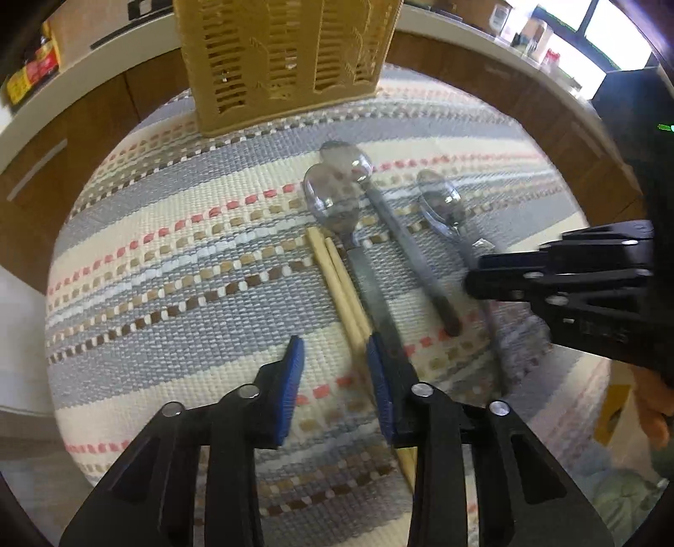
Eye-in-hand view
- Point x=490, y=202 or point x=301, y=201: which one is nearer the camera?
- point x=301, y=201
- How far would I have to move to get from point x=250, y=357 to point x=392, y=478 in a straight line? (in cm) Roughly is fine.
- Best guess: 11 centimeters.
- Tell me the distance from the viewpoint to point x=250, y=357. (in cm) Roughly is fine.
- 13 centimeters from the camera.
- In this picture, how far from the camera is point x=392, y=478? (in cm) Roughly is fine.
- Roughly 11 centimeters from the viewpoint.
- Estimate how far from the lens point x=380, y=439 is. (in cm) Roughly is fine.
- The depth is 12 centimeters.
- How far away from the viewer does point x=343, y=339 sit? (in cm) Roughly is fine.
- The depth is 14 centimeters.
